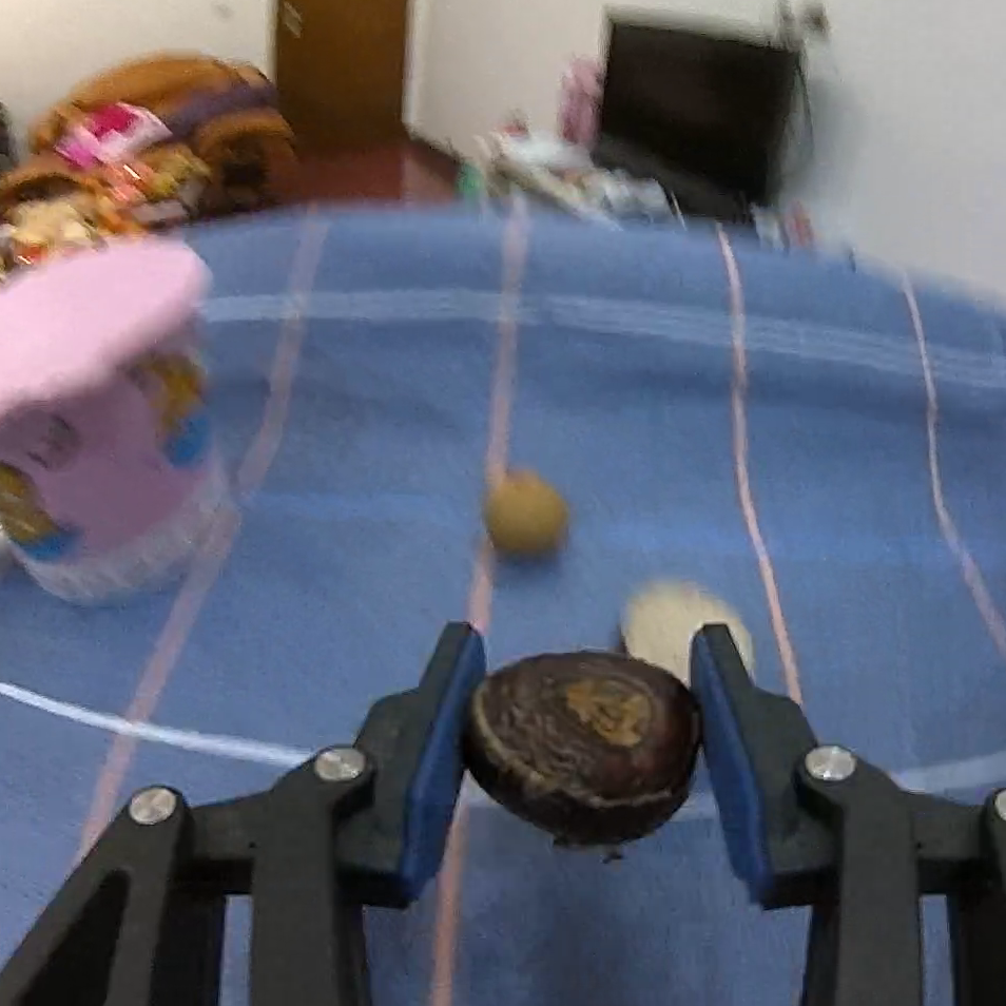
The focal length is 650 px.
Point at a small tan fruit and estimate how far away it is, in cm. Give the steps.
Pixel: (525, 513)
Edges: (525, 470), (525, 557)
Size in pixels = 557 - 470 = 87 px
Real size ≈ 2.6 cm
Depth = focal length · real size / size in pixels = 650 · 2.6 / 87 = 19.4 cm
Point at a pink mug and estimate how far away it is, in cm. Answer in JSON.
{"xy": [68, 389], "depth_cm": 11.3}
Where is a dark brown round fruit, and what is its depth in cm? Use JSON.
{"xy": [583, 746], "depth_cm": 9.3}
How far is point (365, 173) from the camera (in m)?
3.23
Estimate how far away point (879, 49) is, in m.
1.11
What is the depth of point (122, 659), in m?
0.14
